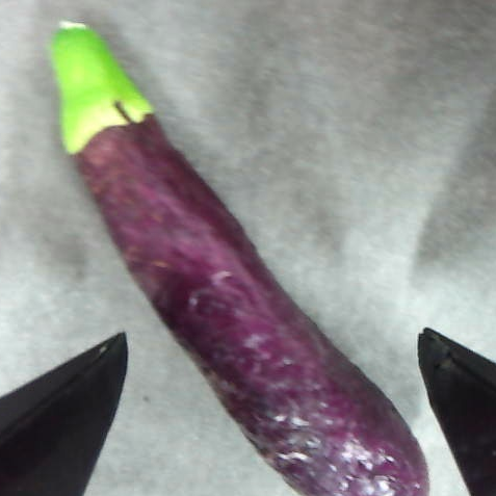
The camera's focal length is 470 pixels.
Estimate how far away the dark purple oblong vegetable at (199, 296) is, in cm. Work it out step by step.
True span ≈ 3.1 cm
Endpoints: (166, 323), (255, 253)
Span in pixels = sqrt((255 - 166)^2 + (323 - 253)^2) = 113 px
Depth = focal length * true span / span in pixels = 470 * 3.1 / 113 = 12.9 cm
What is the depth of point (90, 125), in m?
0.122
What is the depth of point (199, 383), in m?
0.168
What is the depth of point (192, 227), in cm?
12.2
